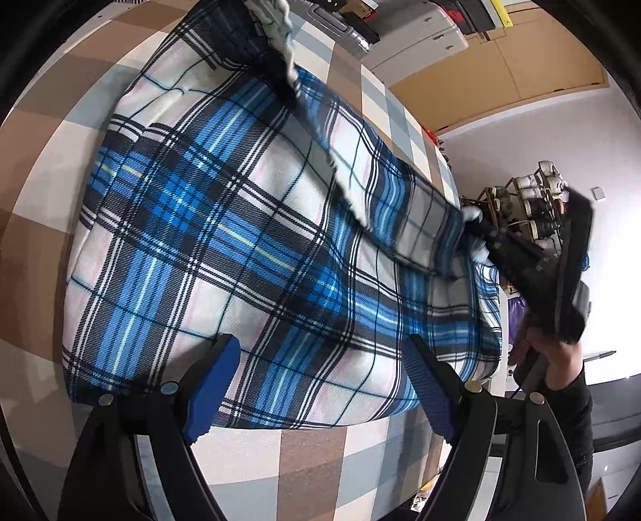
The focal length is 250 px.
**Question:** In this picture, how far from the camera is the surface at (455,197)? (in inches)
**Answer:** around 20.0 in

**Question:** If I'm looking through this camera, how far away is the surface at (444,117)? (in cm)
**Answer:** around 155.9 cm

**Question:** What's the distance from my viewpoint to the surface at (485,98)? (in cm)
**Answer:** around 121.2 cm

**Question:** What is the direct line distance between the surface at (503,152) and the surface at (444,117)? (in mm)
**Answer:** around 589 mm

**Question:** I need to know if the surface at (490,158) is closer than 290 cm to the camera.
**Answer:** yes

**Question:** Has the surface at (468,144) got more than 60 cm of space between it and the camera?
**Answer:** yes

